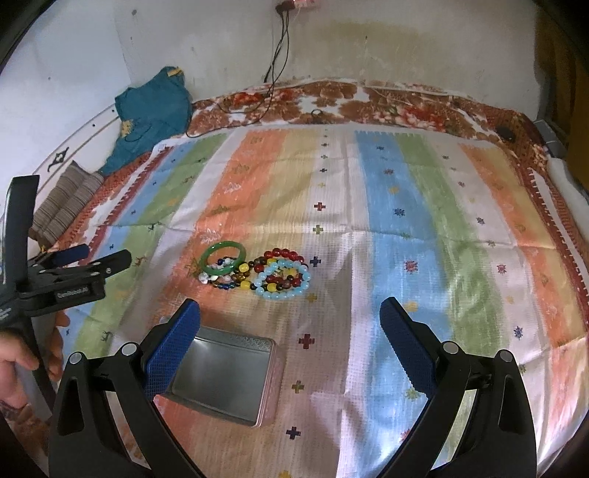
What distance separates the point at [104, 270] from the camera?
A) 26 cm
B) 7 cm
C) 50 cm
D) 13 cm
D)
What distance separates the point at [305, 203] from the camera?
A) 82 cm
B) 40 cm
B)
What distance separates the point at [329, 282] from the camera?
A) 30 cm
B) 97 cm
C) 54 cm
A)
What distance separates the point at [264, 155] from the camera?
A) 190 cm
B) 100 cm
C) 53 cm
D) 361 cm
C)
What distance separates the point at [157, 225] from the camera?
A) 41 cm
B) 72 cm
A)
What distance separates the point at [486, 286] from the camera?
A) 37 cm
B) 25 cm
B)
I need to know: is the point at [259, 225] over 70 cm from the camera?
A) Yes
B) No
B)
